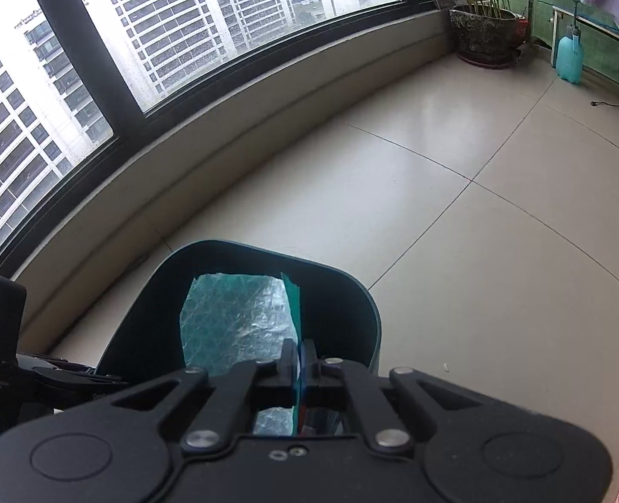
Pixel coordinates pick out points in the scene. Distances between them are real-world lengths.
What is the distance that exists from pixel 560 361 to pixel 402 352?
0.904 feet

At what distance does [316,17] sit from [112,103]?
61.9 cm

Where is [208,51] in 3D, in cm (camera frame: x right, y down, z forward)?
(-23.7, -48.7, 65.0)

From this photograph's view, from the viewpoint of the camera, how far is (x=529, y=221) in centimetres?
54.6

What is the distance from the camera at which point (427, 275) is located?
530 millimetres

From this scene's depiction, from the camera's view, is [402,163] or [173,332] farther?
[402,163]

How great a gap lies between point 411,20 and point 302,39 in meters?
0.463

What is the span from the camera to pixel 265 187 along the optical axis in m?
0.754

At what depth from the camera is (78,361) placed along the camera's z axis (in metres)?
0.573

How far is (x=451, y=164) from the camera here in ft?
2.232

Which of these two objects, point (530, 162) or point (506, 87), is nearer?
point (530, 162)

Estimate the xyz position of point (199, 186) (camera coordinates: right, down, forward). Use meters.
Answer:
(-0.262, -0.160, 0.739)

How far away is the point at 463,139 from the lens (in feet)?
2.386

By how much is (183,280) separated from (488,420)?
295mm

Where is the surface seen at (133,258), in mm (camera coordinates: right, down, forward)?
(-424, 11, 704)

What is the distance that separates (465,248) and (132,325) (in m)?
0.534

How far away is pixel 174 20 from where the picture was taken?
0.547 m

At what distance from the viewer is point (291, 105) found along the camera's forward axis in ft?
2.596

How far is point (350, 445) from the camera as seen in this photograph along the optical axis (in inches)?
2.16

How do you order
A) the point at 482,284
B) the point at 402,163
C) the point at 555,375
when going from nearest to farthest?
1. the point at 555,375
2. the point at 482,284
3. the point at 402,163

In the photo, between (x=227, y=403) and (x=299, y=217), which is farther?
(x=299, y=217)

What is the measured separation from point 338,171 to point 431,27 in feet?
2.653

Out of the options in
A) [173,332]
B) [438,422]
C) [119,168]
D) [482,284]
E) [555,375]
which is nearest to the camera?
[438,422]
